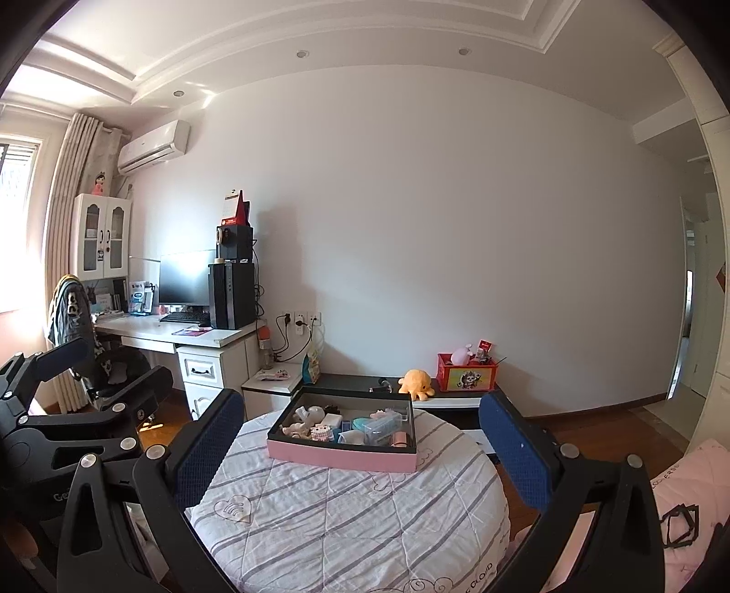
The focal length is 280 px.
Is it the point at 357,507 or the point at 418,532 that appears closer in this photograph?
the point at 418,532

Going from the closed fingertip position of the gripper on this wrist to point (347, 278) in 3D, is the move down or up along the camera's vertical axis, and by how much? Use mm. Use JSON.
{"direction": "up", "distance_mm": 239}

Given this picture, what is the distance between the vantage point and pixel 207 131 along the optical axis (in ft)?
5.339

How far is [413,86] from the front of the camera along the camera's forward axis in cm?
144.9

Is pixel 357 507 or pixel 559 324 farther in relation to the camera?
pixel 559 324

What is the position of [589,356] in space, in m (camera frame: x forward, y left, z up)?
(1.559, -1.705, -0.326)

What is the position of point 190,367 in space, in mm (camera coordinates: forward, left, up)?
(1253, 875, -286)

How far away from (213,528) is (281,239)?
1.620m

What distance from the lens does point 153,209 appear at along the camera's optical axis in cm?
175.4

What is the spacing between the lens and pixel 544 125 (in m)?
1.372

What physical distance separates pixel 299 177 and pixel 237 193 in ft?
1.383

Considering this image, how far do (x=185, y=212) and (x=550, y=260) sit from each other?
2.607 meters

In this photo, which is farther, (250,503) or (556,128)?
(556,128)

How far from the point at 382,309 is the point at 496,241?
832 mm

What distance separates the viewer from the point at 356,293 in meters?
1.673

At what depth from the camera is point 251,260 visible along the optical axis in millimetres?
1594

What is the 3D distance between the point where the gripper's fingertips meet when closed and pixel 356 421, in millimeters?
494

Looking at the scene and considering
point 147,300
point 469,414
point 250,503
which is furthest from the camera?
point 147,300

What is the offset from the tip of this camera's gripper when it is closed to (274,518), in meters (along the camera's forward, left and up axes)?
(0.193, 0.127, -0.269)

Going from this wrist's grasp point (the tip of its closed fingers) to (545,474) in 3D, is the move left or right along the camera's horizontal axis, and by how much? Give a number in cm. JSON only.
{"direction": "right", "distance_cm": 5.6}

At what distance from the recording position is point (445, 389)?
1474mm

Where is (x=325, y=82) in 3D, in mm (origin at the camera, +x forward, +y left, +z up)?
(1501, 241, 1638)

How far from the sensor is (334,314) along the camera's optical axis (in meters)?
1.699

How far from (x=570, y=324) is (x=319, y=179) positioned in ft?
6.366

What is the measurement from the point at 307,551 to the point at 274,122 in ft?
7.105

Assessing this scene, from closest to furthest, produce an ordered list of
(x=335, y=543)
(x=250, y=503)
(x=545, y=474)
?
1. (x=545, y=474)
2. (x=335, y=543)
3. (x=250, y=503)

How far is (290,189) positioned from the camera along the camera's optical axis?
1632mm
